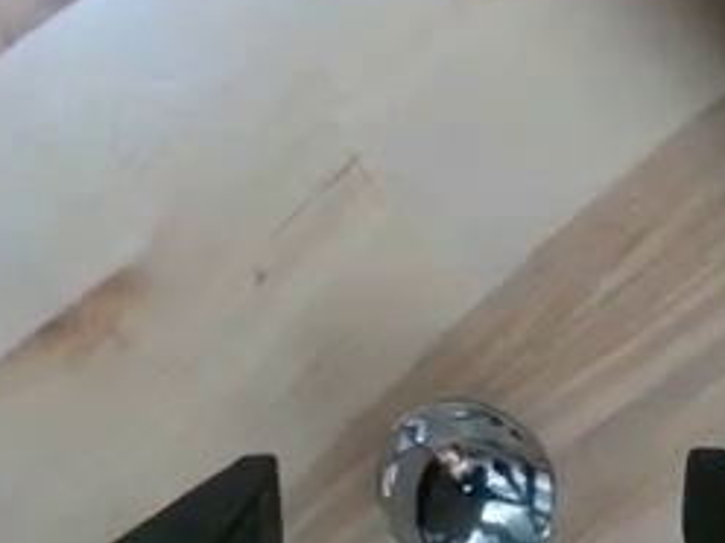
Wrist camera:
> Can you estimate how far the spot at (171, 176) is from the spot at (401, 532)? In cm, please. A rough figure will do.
Roughly 8 cm in a straight line.
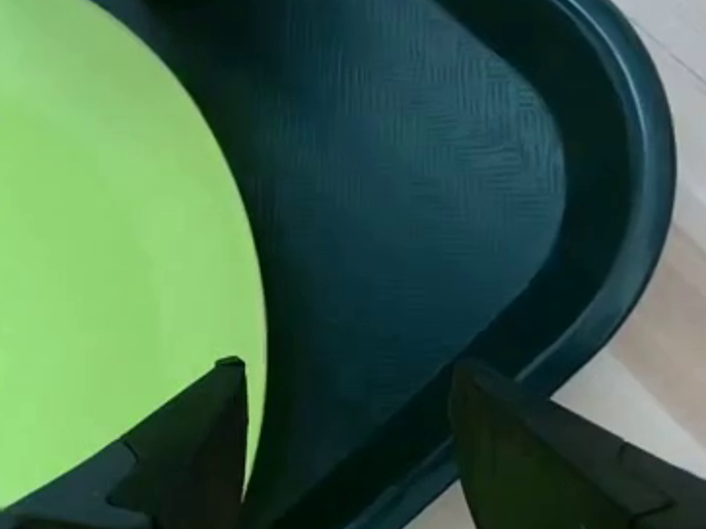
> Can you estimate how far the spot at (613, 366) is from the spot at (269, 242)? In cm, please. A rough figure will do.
Roughly 11 cm in a straight line.
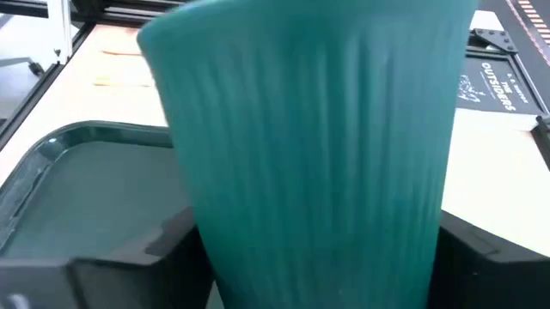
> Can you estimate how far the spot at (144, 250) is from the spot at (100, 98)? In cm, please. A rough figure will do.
Roughly 40 cm in a straight line.
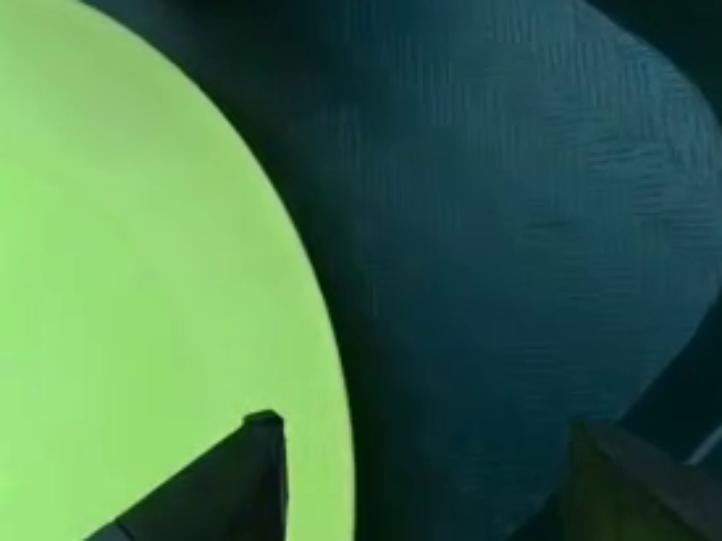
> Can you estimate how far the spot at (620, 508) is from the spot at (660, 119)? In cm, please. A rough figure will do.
Roughly 12 cm in a straight line.
